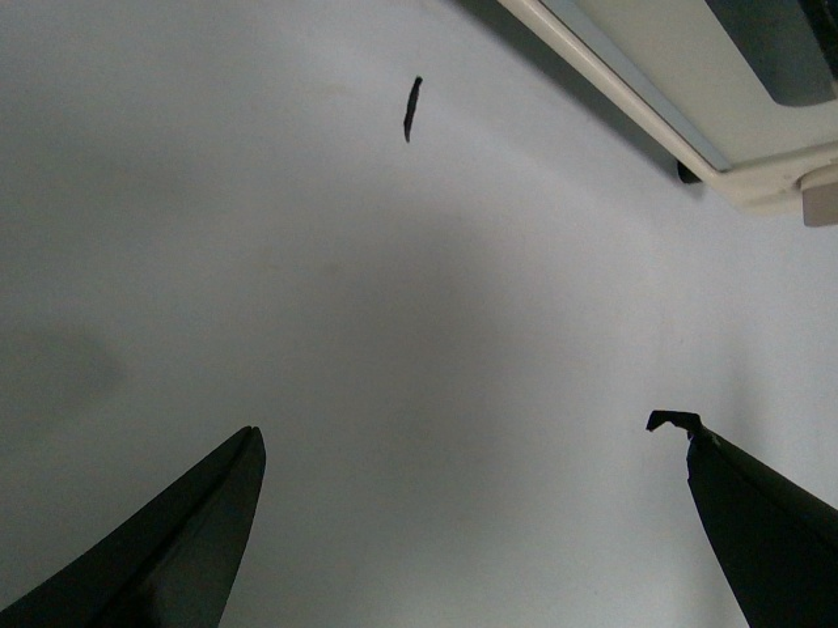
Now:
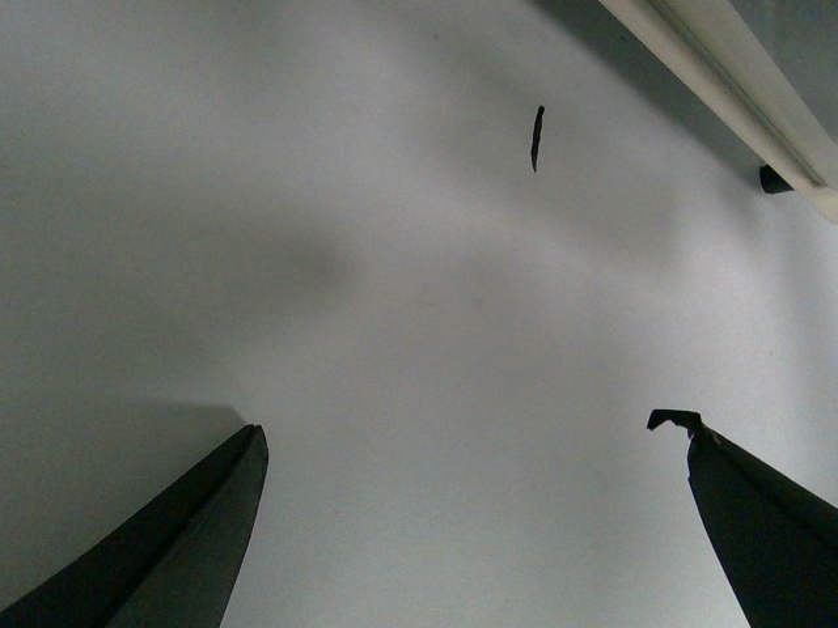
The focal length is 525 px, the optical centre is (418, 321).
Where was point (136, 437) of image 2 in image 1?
out of view
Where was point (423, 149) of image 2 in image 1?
[272, 110]
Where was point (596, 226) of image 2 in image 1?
[480, 203]
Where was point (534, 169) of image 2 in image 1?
[407, 139]
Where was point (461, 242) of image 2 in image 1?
[315, 208]
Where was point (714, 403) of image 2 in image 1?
[615, 389]
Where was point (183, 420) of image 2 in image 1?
out of view
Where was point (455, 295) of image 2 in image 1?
[304, 261]
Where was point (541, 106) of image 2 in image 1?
[418, 77]
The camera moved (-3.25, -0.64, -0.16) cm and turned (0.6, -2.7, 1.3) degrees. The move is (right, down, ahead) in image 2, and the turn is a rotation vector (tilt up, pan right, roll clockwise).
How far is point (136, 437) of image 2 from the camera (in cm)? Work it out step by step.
Match in image 1: out of view, so can't triangulate
Estimated depth ~ 9.0 cm
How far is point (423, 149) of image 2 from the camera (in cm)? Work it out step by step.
Match in image 1: (272, 110)
Lens distortion: small
Corrected for the turn = (272, 110) rotated by (-0.6, 2.7, -1.3) degrees = (294, 122)
Shift in x = 294 - 423 = -129 px
Pixels from centre = 294 - 418 = -124 px
Depth = (focal length * move right - pixels from centre * move ahead) / shift = (525 * (-3.25) - (-124) * (-0.16)) / (-129) = (-1706.25 - 19.84) / (-129) = -1726.09 / (-129) = 13.4 cm
